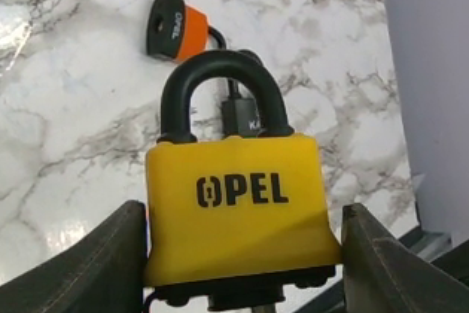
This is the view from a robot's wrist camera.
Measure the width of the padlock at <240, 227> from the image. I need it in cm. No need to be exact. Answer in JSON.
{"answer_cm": 4}
